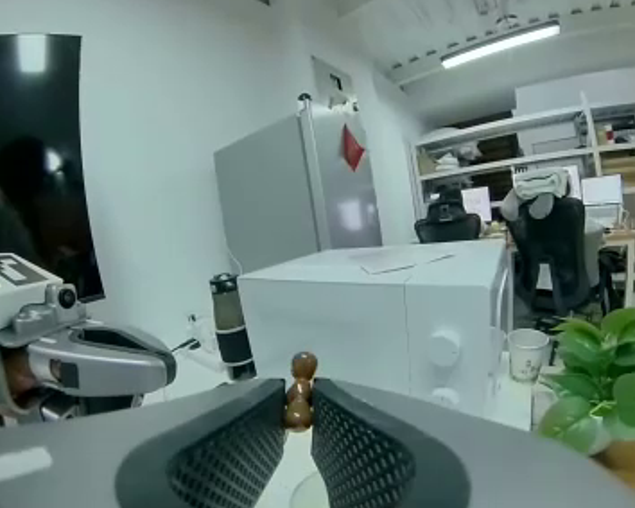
> The spot at (300, 442) — depth?
(A) 78 cm
(B) 39 cm
(C) 55 cm
(D) 110 cm
(B) 39 cm
> Identify whichever of the spot at (255, 79) and the spot at (544, 160) lies farther from the camera.
(A) the spot at (255, 79)
(B) the spot at (544, 160)
(B) the spot at (544, 160)
> Could you tell me how far apart the spot at (469, 332) and the spot at (205, 370) really are?
(A) 65 cm
(B) 36 cm
(A) 65 cm
> How much distance separates the camera from the spot at (366, 332)?
(A) 17 cm
(B) 25 cm
(C) 53 cm
(D) 36 cm
(D) 36 cm
> Could you check which is nearer to the camera, the spot at (257, 40) or the spot at (205, 370)?
(A) the spot at (257, 40)
(B) the spot at (205, 370)
(B) the spot at (205, 370)
> dist the spot at (544, 160) to the spot at (255, 79)?
(A) 290 cm
(B) 418 cm
(A) 290 cm
> If I'm looking through this camera, how far away is the spot at (469, 332)?
(A) 43 cm
(B) 17 cm
(C) 27 cm
(C) 27 cm
